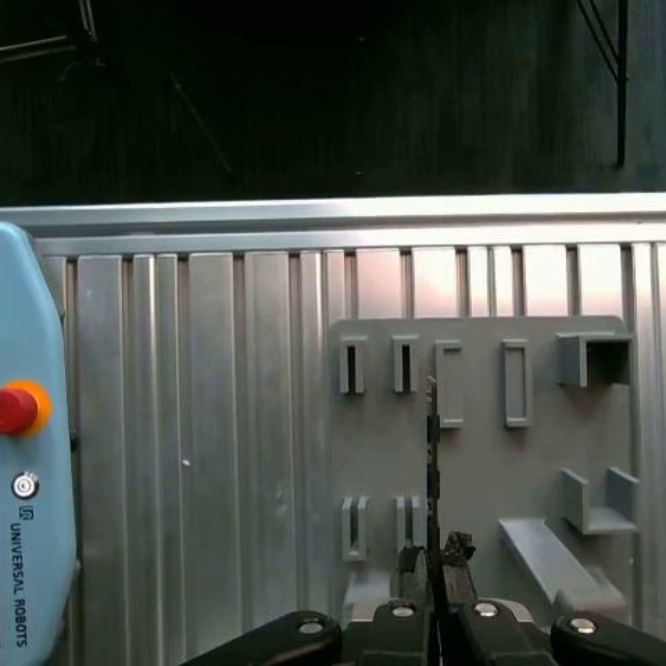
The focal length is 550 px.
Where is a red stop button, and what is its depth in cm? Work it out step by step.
Pixel: (7, 410)
Edges: (9, 387), (9, 434)
Span in pixels = 434 − 387 = 47 px
Actual span ≈ 2.9 cm
Distance = focal length × actual span ÷ span in pixels = 550 × 2.9 ÷ 47 = 33.9 cm
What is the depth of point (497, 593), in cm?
38.3
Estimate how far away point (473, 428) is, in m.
0.382
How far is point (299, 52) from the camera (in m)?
1.233
